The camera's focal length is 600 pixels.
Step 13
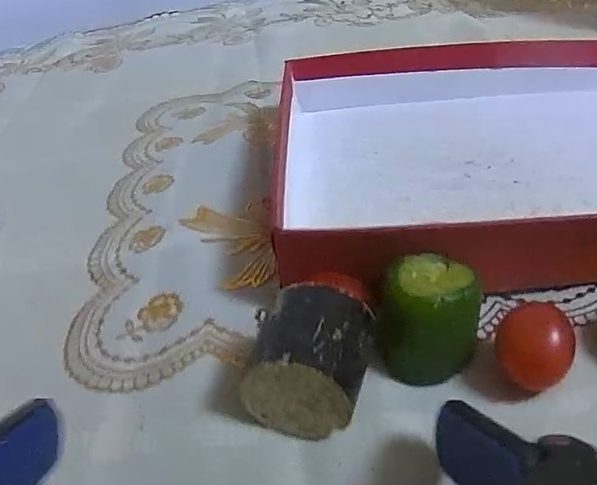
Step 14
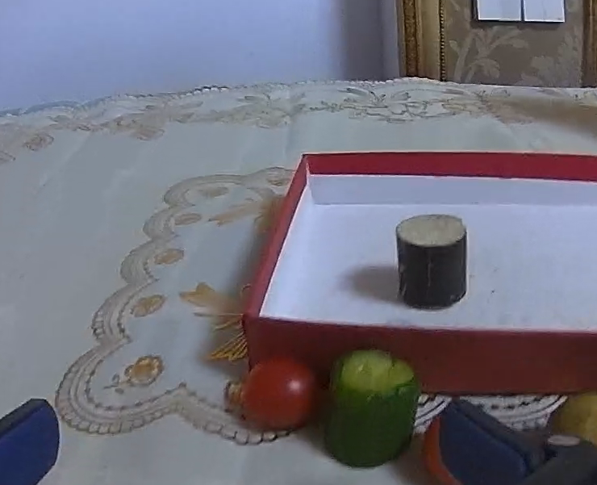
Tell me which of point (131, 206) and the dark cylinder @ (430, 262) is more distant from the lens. point (131, 206)
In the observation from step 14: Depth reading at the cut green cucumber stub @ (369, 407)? 19.2 centimetres
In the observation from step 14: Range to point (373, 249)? 33.4 centimetres
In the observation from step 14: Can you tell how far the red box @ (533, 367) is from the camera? 21.6 centimetres
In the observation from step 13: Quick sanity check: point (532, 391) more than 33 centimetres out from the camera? no
